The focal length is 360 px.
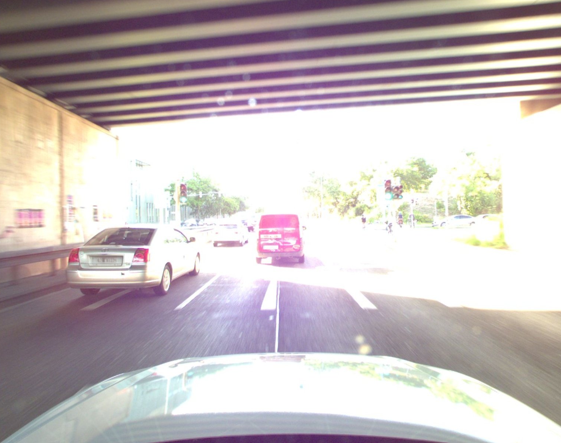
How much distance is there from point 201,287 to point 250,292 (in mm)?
1322

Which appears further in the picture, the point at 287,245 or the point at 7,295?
the point at 287,245

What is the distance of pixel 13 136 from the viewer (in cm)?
859

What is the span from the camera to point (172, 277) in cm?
795

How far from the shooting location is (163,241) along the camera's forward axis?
8.21 m

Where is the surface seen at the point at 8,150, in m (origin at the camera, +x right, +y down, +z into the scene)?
(-6.40, -1.66, 8.41)

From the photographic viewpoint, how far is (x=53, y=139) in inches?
402

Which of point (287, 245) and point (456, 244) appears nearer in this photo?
point (287, 245)

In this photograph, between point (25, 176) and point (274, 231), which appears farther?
point (274, 231)

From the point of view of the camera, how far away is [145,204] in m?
67.2

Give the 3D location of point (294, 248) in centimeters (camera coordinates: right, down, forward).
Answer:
(48, 88, 1200)

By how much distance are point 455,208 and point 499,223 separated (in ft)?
152

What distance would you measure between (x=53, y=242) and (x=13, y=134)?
9.91 ft

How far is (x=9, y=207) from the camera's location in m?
8.42

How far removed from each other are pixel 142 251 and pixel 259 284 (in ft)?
9.77

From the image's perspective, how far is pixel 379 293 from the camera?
7.29 m

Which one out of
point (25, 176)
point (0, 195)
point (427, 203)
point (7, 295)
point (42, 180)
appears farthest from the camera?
point (427, 203)

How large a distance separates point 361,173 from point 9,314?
76513 mm

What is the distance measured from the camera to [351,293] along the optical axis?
7260 mm

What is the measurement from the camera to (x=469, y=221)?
37.9 meters

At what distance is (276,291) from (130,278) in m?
2.94

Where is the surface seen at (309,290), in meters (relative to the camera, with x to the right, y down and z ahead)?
(0.63, 1.46, 7.77)

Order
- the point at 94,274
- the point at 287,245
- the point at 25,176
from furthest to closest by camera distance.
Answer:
the point at 287,245
the point at 25,176
the point at 94,274
